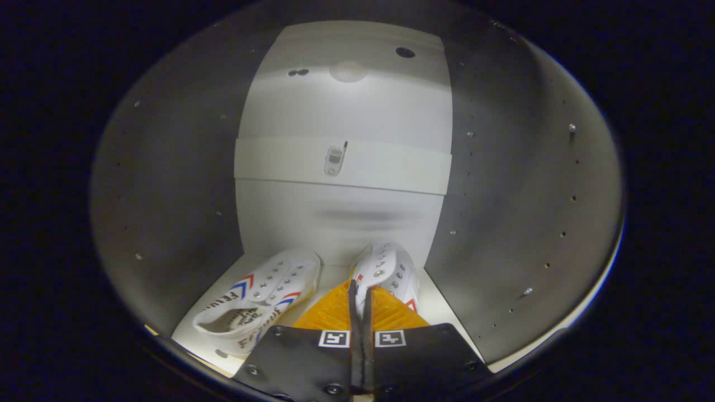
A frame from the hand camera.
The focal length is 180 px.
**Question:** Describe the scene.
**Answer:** A wide-angle view looks into a compartment with grey side panels and a pale back panel. A pair of white lace-up style shoes with red and blue markings sits at the bottom. A black and orange gripper with two square black-and-white markers reaches in from the lower edge.

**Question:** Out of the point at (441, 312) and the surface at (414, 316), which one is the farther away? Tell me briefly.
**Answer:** The point at (441, 312) sits farther back.

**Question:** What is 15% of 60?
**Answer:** 15% of 60 is 9.

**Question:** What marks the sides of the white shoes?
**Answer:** Red and blue chevron stripes

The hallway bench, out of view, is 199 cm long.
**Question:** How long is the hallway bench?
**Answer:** 199 cm

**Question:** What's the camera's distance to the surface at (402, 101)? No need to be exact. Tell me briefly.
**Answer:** Maybe 23cm.

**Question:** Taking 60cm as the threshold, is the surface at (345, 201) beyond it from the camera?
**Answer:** No

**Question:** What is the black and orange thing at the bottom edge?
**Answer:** It is the gripper holding the camera's fingers or jaws.

